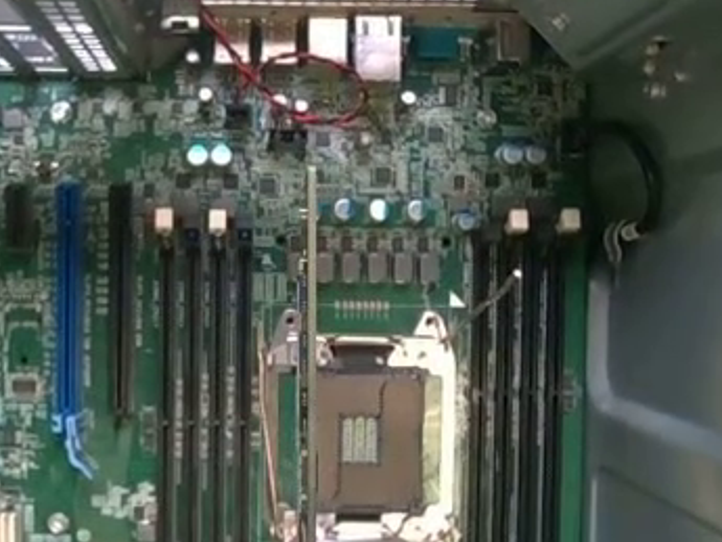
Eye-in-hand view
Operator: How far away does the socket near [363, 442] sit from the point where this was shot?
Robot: approximately 34 cm
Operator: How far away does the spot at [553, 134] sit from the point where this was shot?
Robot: approximately 35 cm
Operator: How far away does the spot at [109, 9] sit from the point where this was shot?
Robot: approximately 25 cm
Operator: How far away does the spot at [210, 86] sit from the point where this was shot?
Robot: approximately 33 cm
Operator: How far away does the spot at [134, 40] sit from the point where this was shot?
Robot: approximately 29 cm
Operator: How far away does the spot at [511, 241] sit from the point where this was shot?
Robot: approximately 34 cm
